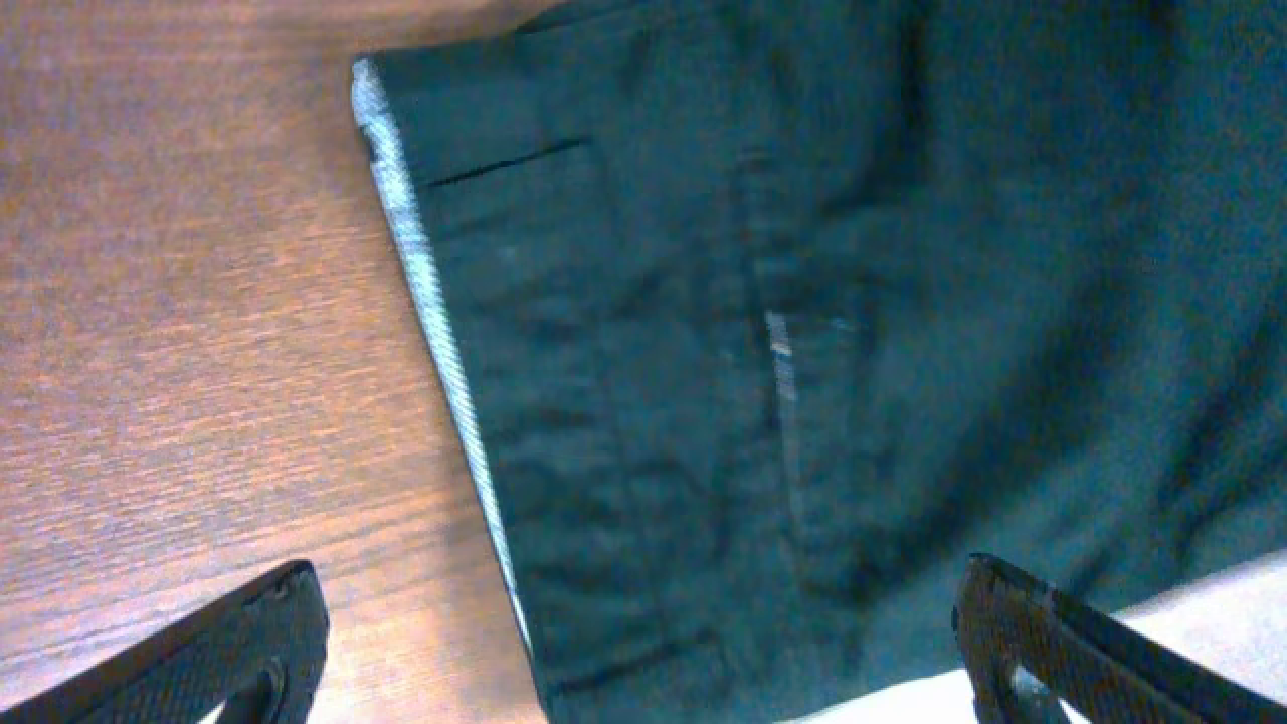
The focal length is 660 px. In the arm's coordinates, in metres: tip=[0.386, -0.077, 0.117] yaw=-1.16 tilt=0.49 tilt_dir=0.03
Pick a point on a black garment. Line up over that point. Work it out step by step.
Black garment: pixel (841, 250)
Spot straight below the gripper: (568, 459)
Error right in the image ≈ 0.098 m
Error up in the image ≈ 0.075 m
Image right, in the arm's axes = (cos(yaw), sin(yaw)) = (cos(-1.16), sin(-1.16)) = (0.399, -0.917)
Image up, in the arm's axes = (-sin(yaw), cos(yaw)) = (0.917, 0.399)
Move = error right × image right + error up × image up = 0.098 × (0.399, -0.917) + 0.075 × (0.917, 0.399) = (0.108, -0.060) m
New position = tip + move = (0.386, -0.077) + (0.108, -0.060) = (0.494, -0.137) m
Distance to move = √(0.108² + (-0.060)²) = 0.124 m
Lined up to begin with (within 0.02 m)? 0.124 ≥ 0.02, so no
